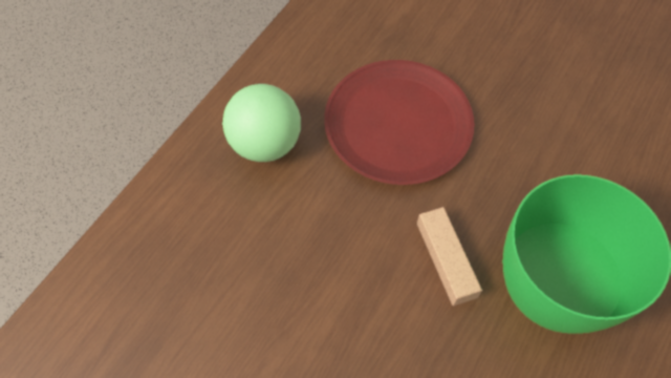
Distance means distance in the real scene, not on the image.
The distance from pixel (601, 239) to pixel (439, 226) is 0.14 metres.
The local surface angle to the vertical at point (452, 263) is 90°.
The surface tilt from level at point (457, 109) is 22°.
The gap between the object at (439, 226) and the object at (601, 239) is 0.02 metres.
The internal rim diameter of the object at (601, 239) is 0.11 metres.
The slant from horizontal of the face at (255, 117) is 25°.
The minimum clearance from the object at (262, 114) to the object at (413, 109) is 0.03 metres.
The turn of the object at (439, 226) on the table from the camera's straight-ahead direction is 19°.
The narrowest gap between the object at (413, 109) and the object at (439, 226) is 0.03 metres.
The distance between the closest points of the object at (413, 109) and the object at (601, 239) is 0.08 metres.
